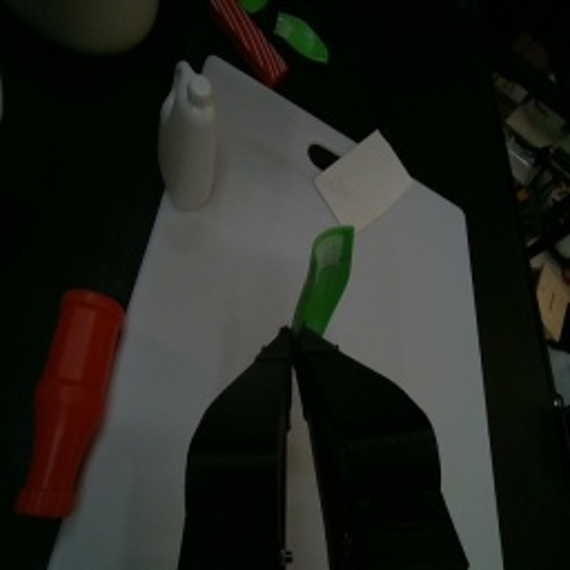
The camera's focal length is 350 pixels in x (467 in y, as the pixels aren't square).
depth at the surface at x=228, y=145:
26.3 cm
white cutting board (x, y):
x=424, y=337
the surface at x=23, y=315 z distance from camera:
17.9 cm
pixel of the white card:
x=368, y=181
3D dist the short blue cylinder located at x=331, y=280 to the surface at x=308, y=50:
no short blue cylinder in view
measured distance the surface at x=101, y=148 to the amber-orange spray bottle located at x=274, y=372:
not in view
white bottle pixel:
x=199, y=141
